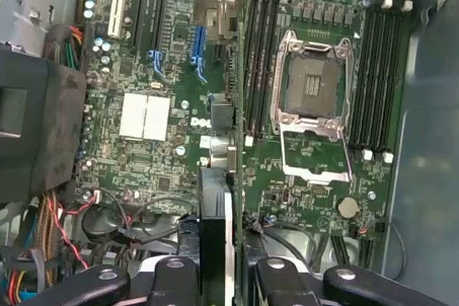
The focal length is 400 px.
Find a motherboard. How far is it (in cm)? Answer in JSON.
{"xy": [319, 53], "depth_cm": 39.0}
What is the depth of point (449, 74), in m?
0.328
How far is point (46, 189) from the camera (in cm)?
30.3
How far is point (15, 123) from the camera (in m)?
0.256
